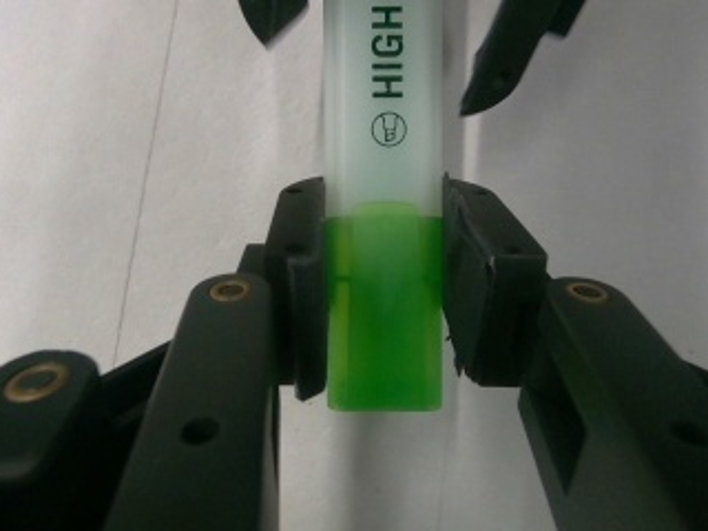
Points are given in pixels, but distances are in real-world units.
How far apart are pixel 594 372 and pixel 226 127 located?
115mm

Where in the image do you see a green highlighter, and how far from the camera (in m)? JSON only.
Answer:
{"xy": [386, 200], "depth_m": 0.090}

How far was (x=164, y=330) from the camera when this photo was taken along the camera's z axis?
13.3 cm

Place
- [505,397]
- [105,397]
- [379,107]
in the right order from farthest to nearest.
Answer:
[505,397] > [379,107] > [105,397]

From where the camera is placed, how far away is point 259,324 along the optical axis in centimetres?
7.1

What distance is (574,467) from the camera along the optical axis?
0.235ft

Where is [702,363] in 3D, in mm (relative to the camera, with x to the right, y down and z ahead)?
(87, 25, 119)

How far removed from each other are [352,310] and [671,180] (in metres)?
0.095

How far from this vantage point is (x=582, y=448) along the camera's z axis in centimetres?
6.5

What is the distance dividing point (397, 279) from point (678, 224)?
8.3 centimetres

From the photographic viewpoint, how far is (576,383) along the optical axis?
0.067 metres

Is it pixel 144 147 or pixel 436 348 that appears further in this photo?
pixel 144 147

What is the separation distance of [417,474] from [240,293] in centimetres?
7.4

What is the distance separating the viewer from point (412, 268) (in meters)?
0.091

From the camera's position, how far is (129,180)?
5.49 inches

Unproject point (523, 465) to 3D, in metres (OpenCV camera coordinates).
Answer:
(0.042, 0.050, 0.120)

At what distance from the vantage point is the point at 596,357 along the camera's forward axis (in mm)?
65

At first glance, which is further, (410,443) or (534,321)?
(410,443)
